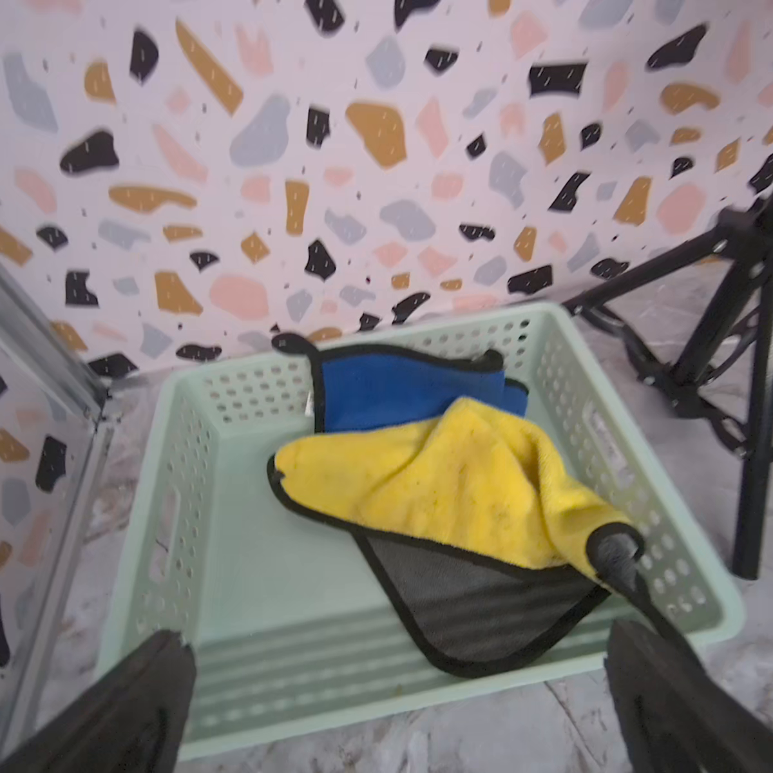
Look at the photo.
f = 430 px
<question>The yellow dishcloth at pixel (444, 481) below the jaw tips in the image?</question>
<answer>No.</answer>
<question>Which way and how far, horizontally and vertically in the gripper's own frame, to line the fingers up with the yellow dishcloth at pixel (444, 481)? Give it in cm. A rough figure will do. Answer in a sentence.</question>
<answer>You'd move 3 centimeters to the right and 12 centimeters down.</answer>
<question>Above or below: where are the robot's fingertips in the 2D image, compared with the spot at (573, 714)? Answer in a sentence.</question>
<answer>In the 2D image, the robot's fingertips are above the spot at (573, 714).</answer>
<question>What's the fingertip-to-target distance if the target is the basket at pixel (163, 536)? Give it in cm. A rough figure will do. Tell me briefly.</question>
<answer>roughly 26 centimeters</answer>
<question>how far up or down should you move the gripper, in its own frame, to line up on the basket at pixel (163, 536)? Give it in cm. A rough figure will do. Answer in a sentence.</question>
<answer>The up/down move of the end effector in its own frame that lines it up with the basket at pixel (163, 536) is 13 centimeters down.</answer>
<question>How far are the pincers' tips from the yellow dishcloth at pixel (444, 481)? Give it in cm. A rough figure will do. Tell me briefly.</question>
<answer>Looks like 24 centimeters.</answer>
